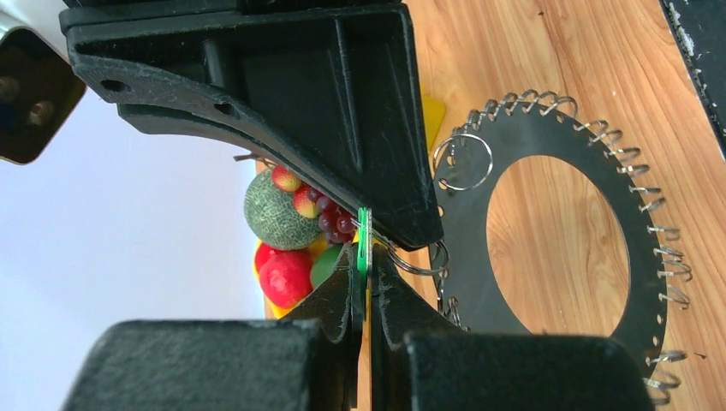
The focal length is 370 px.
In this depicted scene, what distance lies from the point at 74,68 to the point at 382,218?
96mm

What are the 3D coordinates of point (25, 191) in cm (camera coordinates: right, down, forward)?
(-55.4, -2.8, 58.8)

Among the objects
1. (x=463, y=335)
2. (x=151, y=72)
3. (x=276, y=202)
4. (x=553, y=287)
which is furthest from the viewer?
(x=276, y=202)

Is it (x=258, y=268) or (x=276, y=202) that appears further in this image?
(x=258, y=268)

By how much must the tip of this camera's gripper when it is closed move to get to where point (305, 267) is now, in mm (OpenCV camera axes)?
(-85, 61, 348)

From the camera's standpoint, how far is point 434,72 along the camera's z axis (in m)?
0.40

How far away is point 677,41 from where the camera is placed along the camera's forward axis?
0.760 ft

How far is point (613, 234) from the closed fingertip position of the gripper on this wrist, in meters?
0.20

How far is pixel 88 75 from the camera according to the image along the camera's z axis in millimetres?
100

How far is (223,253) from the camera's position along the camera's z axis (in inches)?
29.19

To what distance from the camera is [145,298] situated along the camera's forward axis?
64.4cm

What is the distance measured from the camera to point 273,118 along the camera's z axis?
11.9 centimetres

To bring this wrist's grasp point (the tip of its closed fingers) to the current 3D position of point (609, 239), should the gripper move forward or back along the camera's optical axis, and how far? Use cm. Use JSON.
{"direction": "forward", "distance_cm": 10.6}

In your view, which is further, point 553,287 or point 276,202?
point 276,202

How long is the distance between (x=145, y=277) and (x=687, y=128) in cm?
75.2

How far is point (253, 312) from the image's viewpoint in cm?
74.4

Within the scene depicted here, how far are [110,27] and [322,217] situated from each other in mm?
295

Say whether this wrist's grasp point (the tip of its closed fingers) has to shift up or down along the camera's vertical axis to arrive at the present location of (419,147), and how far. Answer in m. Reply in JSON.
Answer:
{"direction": "up", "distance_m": 0.038}

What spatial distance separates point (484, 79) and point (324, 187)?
10.69 inches

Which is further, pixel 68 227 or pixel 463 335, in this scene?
pixel 68 227

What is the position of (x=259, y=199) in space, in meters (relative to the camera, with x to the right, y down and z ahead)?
(-0.138, -0.011, 0.466)

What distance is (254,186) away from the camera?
1.576 ft

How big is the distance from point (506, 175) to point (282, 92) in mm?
251

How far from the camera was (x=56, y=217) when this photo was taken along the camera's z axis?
23.72 inches

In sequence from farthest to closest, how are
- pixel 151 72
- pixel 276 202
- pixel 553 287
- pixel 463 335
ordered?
1. pixel 276 202
2. pixel 553 287
3. pixel 151 72
4. pixel 463 335

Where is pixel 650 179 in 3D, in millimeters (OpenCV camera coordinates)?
(183, -19, 239)

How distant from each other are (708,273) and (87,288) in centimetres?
77.2
